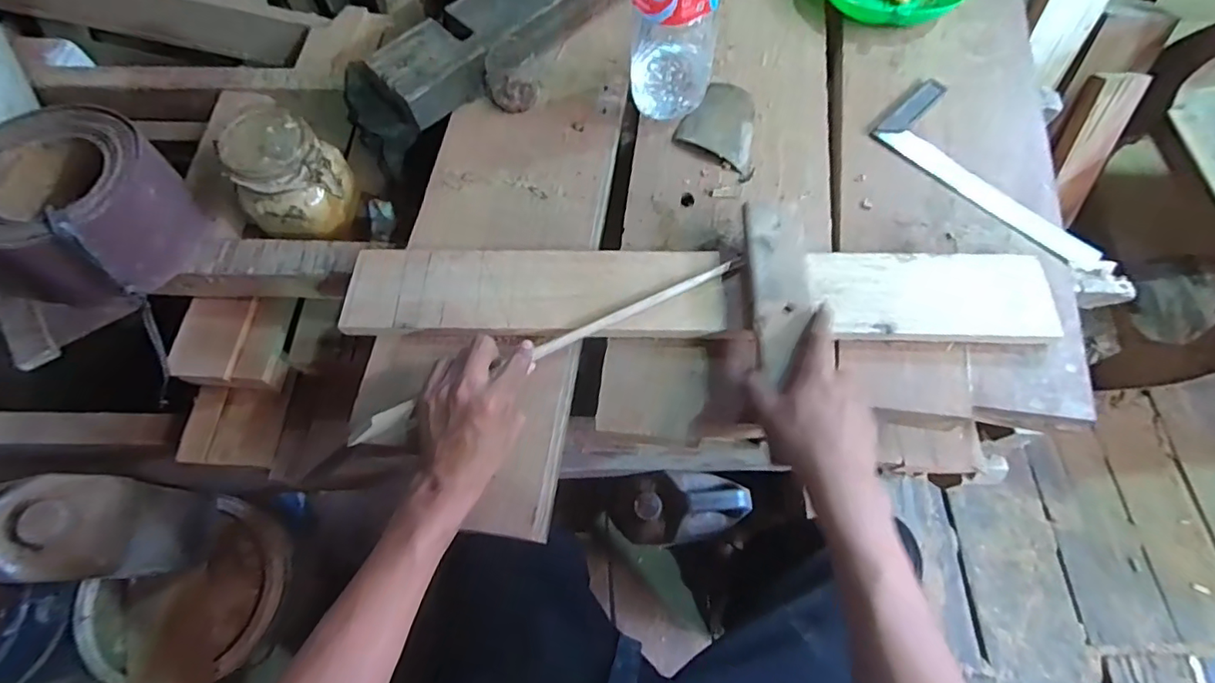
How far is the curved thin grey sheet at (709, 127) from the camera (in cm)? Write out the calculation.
Edge pixels: (677, 125), (752, 173)
True size ~ 10.0 cm
Apparent size = sqrt((752 - 677)**2 + (173 - 125)**2) = 89 px
Focal length ~ 560 px
Distance from the camera = focal length * true size / apparent size = 560 * 10.0 / 89 = 62.9 cm
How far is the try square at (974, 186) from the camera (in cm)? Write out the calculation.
Edge pixels: (881, 113), (1103, 261)
True size ~ 28.6 cm
Apparent size = sqrt((1103 - 881)**2 + (261 - 113)**2) = 267 px
Distance from the camera = focal length * true size / apparent size = 560 * 28.6 / 267 = 60.0 cm
